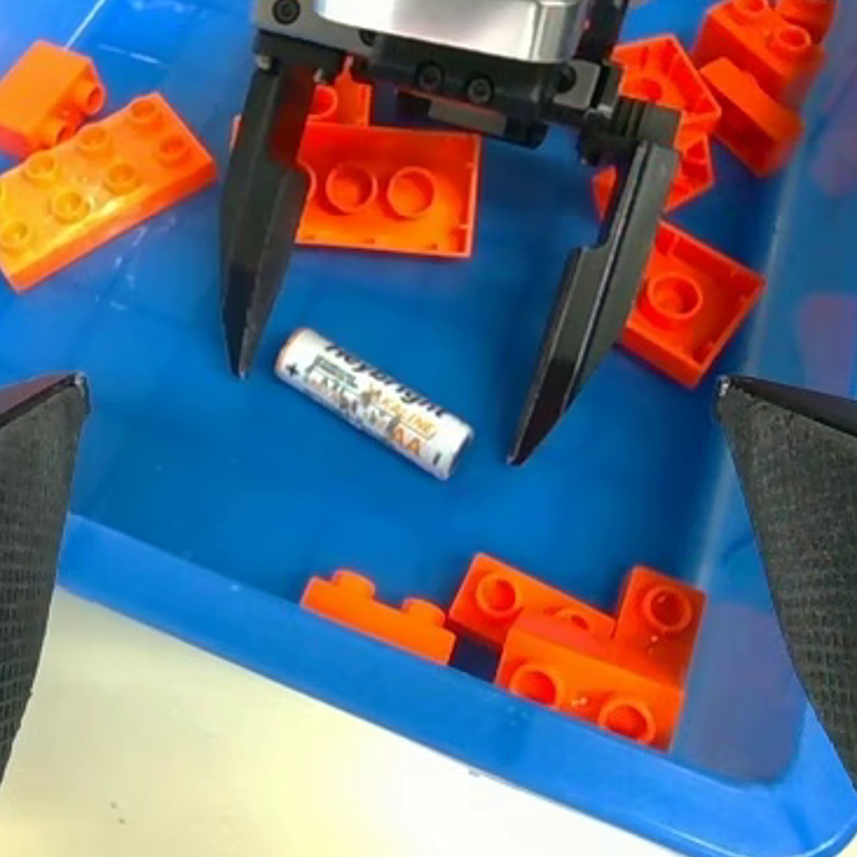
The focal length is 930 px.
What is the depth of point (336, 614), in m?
0.18
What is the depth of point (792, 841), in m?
0.12
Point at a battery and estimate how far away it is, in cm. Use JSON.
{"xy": [375, 399], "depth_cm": 20.0}
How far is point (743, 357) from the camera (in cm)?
20.7
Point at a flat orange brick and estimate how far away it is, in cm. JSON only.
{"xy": [389, 202], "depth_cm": 22.2}
